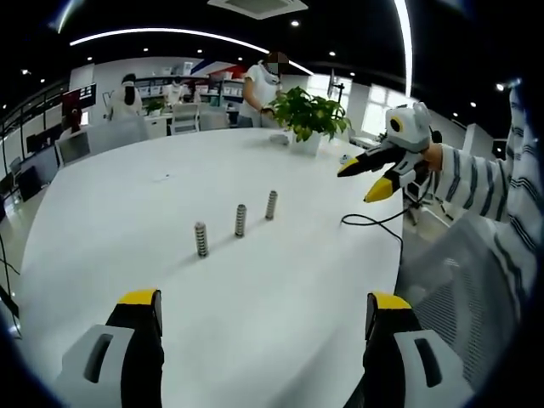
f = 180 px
<question>I'm wondering how far the potted plant at <310, 114> is from point <211, 96>. No need to be exact.</question>
<answer>That's roughly 4.5 m.</answer>
<question>I'm wondering how far point <368, 124> is from point <116, 195>. No need to be exact.</question>
<answer>That's roughly 5.9 m.</answer>
<question>I'm wondering how far point <234, 87> is from point <332, 132>. No need to be exact.</question>
<answer>That's roughly 5.6 m.</answer>
<question>I'm wondering how far point <221, 76> is from point <187, 353>. No need to be exact.</question>
<answer>That's roughly 4.9 m.</answer>
<question>How far away from the viewer does the potted plant at <310, 114> sit? No need to be exact.</question>
<answer>0.7 m or so.</answer>
<question>how far away is point <368, 124> from the camera in this shot
No need to be exact.</question>
<answer>4.3 m from the camera.</answer>
<question>what depth is point <234, 87> at
No need to be exact.</question>
<answer>4.8 m or so.</answer>
<question>Camera-to-point <221, 76> range? No need to be exact.</question>
<answer>The camera is 3.4 m from point <221, 76>.</answer>
